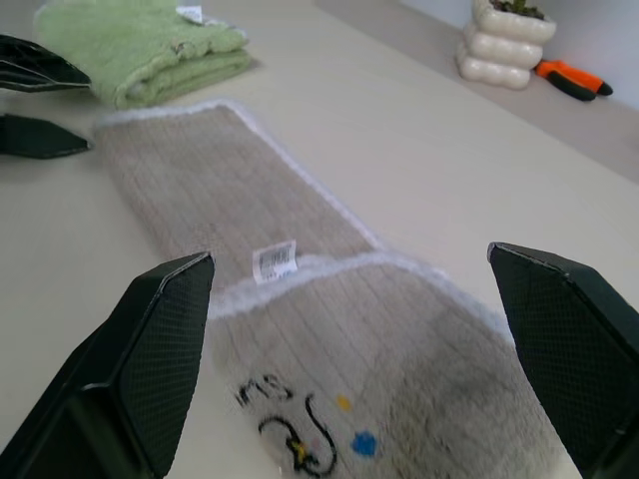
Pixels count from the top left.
Could you work out the distance between pixel (x=532, y=76) and pixel (x=605, y=453), in inches? 22.9 inches or so.
Does pixel (x=237, y=445) lie farther from the camera than pixel (x=532, y=76)? (Y/N) N.
Measure pixel (x=237, y=445) to pixel (x=311, y=401), straight line. Use inches. approx 1.4 inches
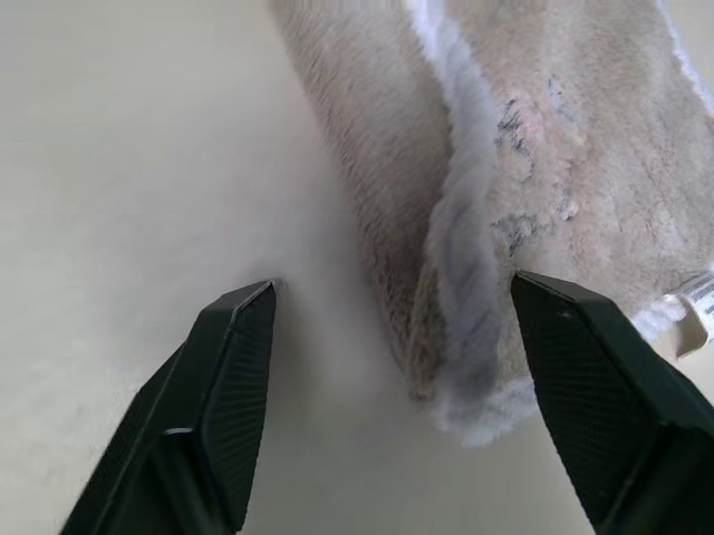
Could you work out the distance between pixel (x=488, y=409) and pixel (x=29, y=244), in inches? 4.0 inches or so.
Does pixel (x=335, y=137) lie farther from the camera than pixel (x=29, y=244)? (Y/N) Y.
Measure pixel (x=335, y=137) to pixel (x=194, y=168), straight line. Use inches. approx 1.4 inches
